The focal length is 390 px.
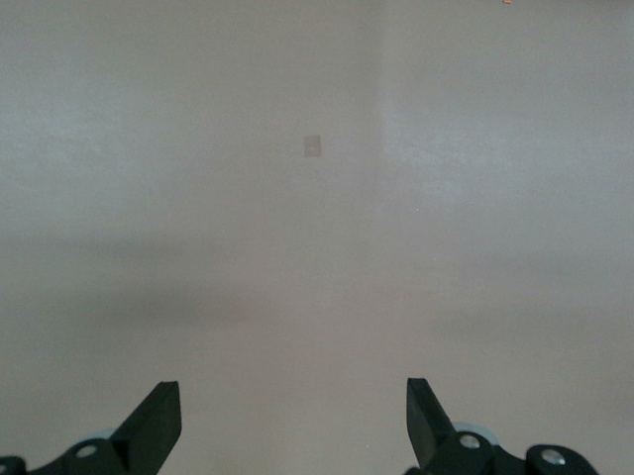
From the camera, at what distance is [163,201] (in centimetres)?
53.9

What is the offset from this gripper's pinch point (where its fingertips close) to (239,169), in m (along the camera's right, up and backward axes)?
(-0.103, 0.164, -0.376)

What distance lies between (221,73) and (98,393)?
1.637ft

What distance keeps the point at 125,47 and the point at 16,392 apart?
519mm

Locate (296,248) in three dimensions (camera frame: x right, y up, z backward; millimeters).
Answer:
(-34, -10, -560)

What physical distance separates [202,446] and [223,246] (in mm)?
316

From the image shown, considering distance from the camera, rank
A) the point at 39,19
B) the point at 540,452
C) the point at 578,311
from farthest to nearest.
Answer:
the point at 578,311, the point at 39,19, the point at 540,452

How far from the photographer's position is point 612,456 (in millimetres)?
642

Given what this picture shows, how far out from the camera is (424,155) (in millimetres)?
556

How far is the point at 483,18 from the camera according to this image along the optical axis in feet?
1.764

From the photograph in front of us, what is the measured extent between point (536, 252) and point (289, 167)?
0.397 m

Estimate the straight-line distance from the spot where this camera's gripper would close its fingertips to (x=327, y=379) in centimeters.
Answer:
45.2

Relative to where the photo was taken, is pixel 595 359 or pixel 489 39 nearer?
pixel 489 39

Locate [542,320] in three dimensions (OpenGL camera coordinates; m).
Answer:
(0.351, -0.124, -0.602)

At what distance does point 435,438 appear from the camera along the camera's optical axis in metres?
0.113

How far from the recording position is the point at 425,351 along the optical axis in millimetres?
595

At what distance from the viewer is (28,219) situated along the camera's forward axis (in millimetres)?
529

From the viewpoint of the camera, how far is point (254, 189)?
0.545 meters

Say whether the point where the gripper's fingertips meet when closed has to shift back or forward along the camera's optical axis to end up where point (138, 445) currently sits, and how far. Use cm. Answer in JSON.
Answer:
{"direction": "back", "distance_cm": 4.7}

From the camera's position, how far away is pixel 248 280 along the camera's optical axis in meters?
0.561

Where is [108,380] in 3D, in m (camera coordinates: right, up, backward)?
(-0.315, -0.207, -0.567)

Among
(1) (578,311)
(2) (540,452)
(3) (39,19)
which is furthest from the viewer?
(1) (578,311)

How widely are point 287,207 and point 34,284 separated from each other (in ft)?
1.237

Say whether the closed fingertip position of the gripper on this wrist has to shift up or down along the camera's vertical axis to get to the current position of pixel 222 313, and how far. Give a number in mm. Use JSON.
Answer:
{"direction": "down", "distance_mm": 43}

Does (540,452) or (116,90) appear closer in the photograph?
(540,452)

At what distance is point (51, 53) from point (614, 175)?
82.2 centimetres

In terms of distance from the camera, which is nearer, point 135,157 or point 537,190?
point 135,157
